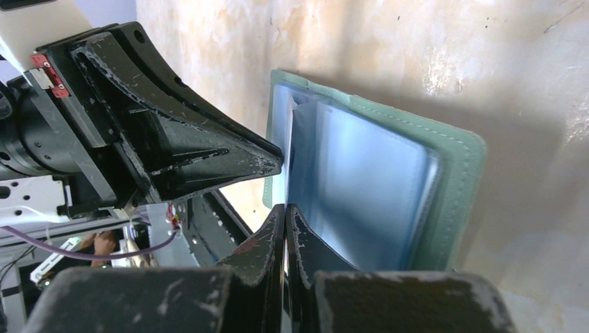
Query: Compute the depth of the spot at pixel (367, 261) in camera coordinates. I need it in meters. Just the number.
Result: 0.147
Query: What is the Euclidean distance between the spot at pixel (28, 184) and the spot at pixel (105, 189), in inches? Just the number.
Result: 12.0
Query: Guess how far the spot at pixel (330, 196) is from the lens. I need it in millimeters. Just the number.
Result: 165
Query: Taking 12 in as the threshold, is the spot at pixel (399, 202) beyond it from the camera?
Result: no
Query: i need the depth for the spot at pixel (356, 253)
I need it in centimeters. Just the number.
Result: 15.2
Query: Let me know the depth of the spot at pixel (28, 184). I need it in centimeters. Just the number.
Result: 37.3
